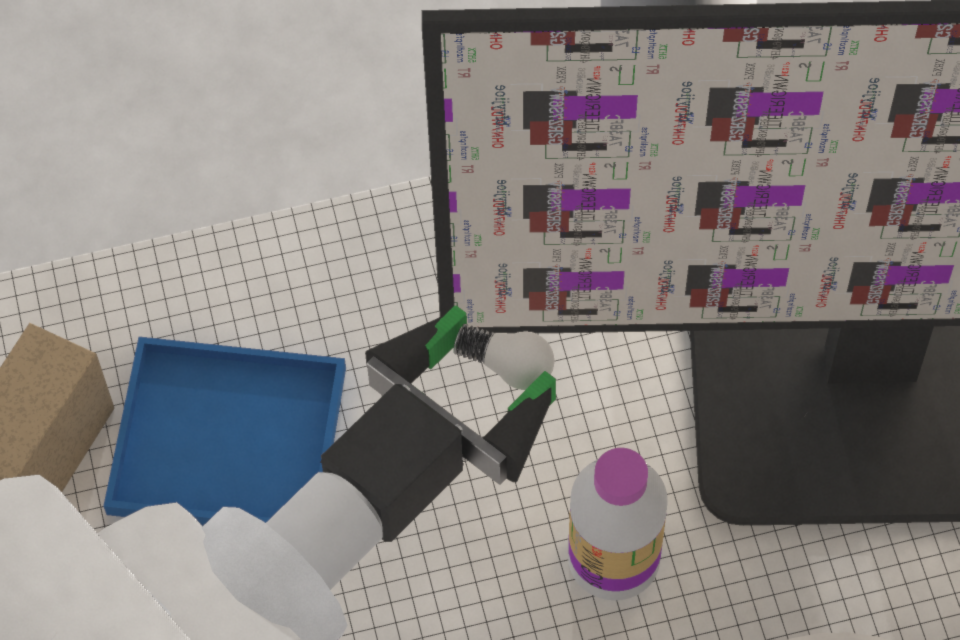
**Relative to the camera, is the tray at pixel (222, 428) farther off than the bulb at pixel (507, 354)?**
yes

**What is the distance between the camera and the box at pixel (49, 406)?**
The distance between the camera and the box at pixel (49, 406) comes out to 1.51 m.

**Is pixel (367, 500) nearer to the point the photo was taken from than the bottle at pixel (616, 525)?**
yes

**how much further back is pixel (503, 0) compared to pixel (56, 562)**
Subtracting the depth of pixel (56, 562) from that of pixel (503, 0) gives 1.59 m.

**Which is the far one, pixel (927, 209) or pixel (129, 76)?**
Of pixel (927, 209) and pixel (129, 76), the more remote from the camera is pixel (129, 76).

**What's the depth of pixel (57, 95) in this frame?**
The distance between the camera and pixel (57, 95) comes out to 2.65 m.

